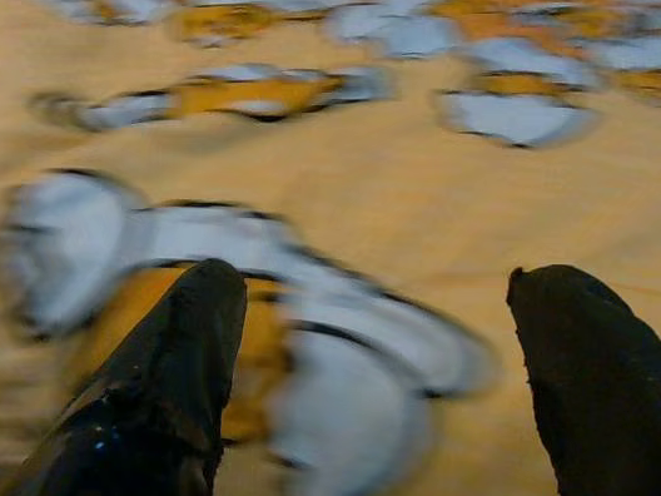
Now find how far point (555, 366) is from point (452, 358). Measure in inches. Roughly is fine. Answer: 6 inches
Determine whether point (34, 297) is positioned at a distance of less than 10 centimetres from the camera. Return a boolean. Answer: false
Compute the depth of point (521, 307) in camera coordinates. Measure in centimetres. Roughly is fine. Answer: 10 centimetres
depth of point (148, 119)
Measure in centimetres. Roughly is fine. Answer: 37 centimetres
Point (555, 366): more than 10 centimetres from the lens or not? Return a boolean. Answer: false
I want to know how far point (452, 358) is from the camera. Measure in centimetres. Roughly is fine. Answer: 24 centimetres
